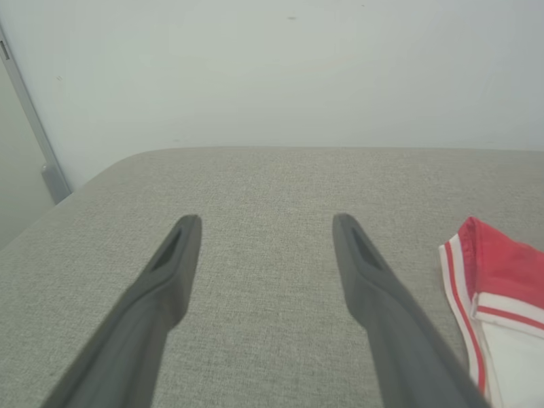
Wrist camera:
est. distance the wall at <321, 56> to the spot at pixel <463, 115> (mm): 288
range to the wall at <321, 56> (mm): 601
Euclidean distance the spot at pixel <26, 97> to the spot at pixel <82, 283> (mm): 696
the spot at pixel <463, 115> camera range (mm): 606
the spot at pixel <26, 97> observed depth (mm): 754
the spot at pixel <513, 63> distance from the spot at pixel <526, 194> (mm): 354
